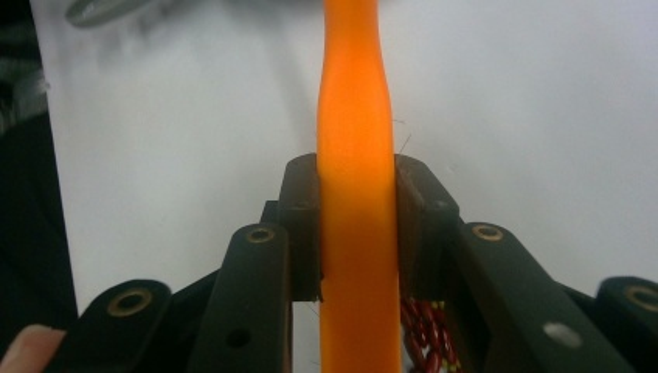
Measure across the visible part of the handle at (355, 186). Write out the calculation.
Real size: about 2.0 cm
Opposite edges: (320, 187), (395, 185)
Apparent size = sqrt((395 - 320)^2 + (187 - 185)^2) = 75 px
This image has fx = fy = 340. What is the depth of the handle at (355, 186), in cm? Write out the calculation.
Distance = focal length * real size / apparent size = 340 * 2.0 / 75 = 9.1 cm
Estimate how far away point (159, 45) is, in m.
0.255
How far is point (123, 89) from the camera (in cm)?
25.0
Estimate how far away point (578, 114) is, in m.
0.186
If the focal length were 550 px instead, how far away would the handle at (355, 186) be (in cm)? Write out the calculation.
Distance = focal length * real size / apparent size = 550 * 2.0 / 75 = 14.7 cm
